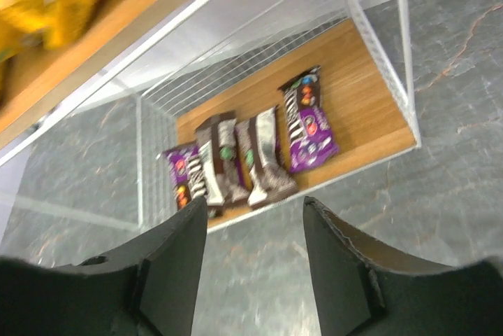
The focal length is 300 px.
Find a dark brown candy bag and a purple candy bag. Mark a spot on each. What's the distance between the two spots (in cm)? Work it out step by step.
Dark brown candy bag: at (274, 185), depth ≈ 32.4 cm
Purple candy bag: at (314, 146), depth ≈ 31.3 cm
Difference in the image plane ≈ 5.7 cm
Depth difference = 32.4 - 31.3 = 1.1 cm
Total distance = √(difference in the image plane² + depth difference²) = √(5.7² + 1.1²) = 5.8 cm
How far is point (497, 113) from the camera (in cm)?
27.4
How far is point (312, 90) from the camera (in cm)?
33.6
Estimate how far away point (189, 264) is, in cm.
11.1
